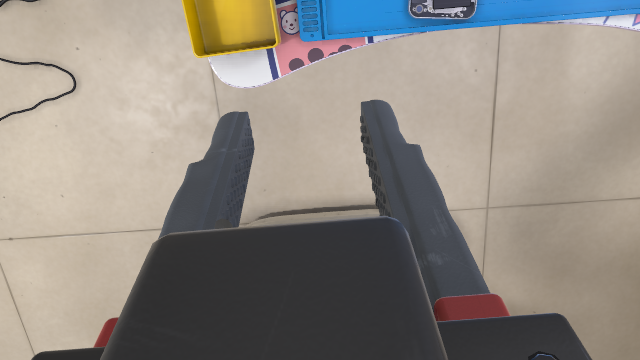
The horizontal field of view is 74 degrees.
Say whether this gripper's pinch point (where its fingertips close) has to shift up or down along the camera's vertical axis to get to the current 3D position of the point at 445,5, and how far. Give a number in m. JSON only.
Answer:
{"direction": "up", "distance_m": 0.157}

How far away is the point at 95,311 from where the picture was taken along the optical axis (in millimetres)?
1102

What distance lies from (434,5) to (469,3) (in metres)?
0.036

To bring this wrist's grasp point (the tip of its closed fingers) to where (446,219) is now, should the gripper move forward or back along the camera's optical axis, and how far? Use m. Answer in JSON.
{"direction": "back", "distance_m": 0.068}

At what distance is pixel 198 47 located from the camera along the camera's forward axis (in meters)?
0.432

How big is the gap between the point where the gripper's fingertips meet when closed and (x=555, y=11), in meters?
0.401

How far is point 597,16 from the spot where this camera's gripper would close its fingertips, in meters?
0.426

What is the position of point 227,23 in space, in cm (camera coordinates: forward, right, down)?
(44.4, -9.7, -16.4)

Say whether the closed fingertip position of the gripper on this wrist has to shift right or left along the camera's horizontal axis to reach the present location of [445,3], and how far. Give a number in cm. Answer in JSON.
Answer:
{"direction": "right", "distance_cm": 13.4}

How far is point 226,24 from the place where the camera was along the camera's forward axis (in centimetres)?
44.5

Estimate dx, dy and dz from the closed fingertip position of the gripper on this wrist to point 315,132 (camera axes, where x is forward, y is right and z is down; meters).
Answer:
(0.773, -0.005, -0.084)

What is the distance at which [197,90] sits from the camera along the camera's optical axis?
2.981ft

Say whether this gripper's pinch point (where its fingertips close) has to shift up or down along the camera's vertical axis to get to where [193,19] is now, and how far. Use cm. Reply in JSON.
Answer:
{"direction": "up", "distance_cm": 14.0}

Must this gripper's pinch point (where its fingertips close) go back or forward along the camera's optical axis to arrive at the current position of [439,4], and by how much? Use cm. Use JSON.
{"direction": "forward", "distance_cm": 26.5}

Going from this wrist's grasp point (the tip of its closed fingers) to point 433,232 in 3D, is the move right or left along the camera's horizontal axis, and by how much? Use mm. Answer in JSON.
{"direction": "right", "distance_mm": 31}

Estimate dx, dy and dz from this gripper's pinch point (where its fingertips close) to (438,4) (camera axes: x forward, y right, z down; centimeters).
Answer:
(26.5, 12.6, -15.8)

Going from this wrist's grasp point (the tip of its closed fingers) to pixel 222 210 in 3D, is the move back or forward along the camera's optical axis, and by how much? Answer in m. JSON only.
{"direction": "back", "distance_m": 0.055}

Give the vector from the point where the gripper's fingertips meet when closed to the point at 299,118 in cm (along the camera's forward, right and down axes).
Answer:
(76.2, -4.0, -11.4)
